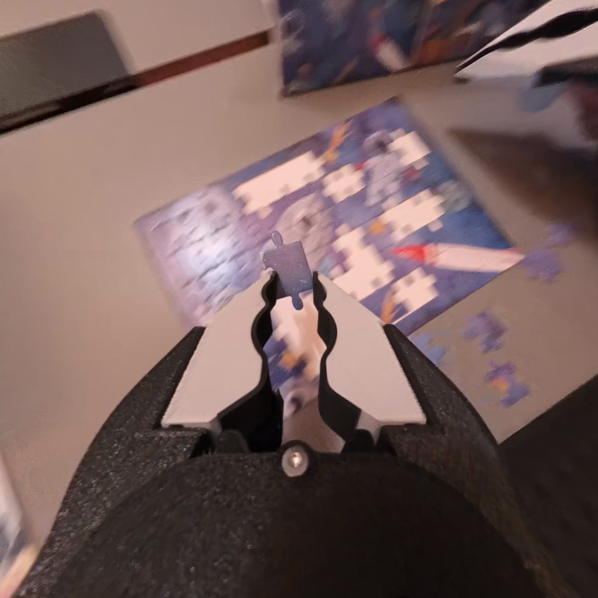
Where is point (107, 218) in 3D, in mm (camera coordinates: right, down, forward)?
(-173, -73, 227)

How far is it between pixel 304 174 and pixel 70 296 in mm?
235

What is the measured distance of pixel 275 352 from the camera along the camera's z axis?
0.698 feet

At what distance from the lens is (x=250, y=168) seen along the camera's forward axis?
24.6 centimetres

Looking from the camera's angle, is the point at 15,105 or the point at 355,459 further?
the point at 15,105

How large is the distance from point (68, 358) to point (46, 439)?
5.9 centimetres

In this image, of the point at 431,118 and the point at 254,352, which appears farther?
the point at 431,118

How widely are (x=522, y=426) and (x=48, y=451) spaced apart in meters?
0.377

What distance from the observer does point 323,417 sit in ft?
0.262

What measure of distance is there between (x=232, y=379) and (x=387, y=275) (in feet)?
0.636

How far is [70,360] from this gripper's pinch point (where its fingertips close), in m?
0.201

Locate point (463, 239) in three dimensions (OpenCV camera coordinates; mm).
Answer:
(159, -58, 243)

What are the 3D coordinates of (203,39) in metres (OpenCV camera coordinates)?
(-0.105, -0.284, 0.274)

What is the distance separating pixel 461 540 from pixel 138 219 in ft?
0.914

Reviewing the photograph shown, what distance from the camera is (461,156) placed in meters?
0.262

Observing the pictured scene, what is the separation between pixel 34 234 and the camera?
220 mm

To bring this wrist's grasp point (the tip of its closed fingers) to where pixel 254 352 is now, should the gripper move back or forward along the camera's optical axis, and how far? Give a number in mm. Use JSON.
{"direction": "back", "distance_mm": 71}

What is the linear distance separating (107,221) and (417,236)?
0.942ft

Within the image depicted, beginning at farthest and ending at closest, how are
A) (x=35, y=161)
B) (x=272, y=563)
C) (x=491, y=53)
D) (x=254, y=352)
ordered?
(x=35, y=161) > (x=491, y=53) > (x=254, y=352) > (x=272, y=563)

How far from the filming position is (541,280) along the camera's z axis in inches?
9.43

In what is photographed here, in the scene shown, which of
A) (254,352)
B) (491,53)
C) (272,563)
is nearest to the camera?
(272,563)

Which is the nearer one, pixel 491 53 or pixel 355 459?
pixel 355 459

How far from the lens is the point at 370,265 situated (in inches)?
9.18

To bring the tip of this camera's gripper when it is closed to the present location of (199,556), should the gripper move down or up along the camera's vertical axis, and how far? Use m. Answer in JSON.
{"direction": "down", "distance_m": 0.055}

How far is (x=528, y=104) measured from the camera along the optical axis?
226 mm

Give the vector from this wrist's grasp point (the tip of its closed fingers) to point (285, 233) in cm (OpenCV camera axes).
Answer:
(-1.3, -4.7, 8.2)

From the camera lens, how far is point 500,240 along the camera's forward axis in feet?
0.805
